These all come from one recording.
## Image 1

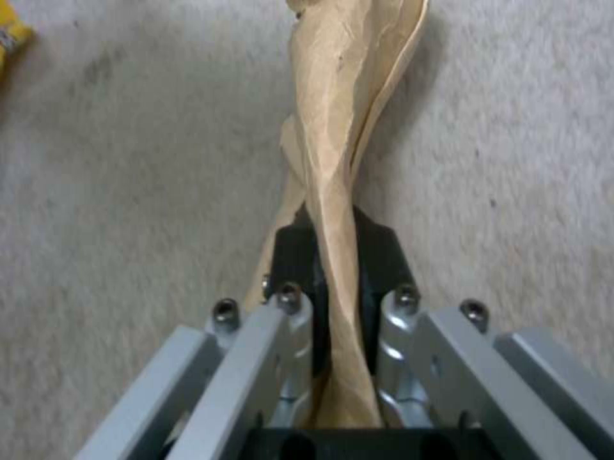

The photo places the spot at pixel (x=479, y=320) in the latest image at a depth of 7.8 centimeters.
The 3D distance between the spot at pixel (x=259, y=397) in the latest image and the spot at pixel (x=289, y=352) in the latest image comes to 1.7 centimeters.
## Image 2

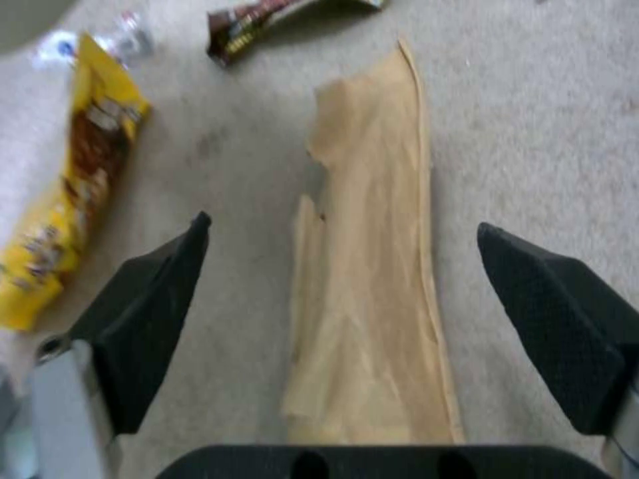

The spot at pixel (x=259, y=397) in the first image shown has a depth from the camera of 6.4 centimeters.
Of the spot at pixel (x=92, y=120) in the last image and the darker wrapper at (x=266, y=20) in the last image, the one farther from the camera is the darker wrapper at (x=266, y=20) in the last image.
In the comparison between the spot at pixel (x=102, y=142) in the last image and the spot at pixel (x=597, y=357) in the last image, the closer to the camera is the spot at pixel (x=597, y=357) in the last image.
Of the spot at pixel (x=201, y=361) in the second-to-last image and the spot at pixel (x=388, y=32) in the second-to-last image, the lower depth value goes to the spot at pixel (x=201, y=361) in the second-to-last image.
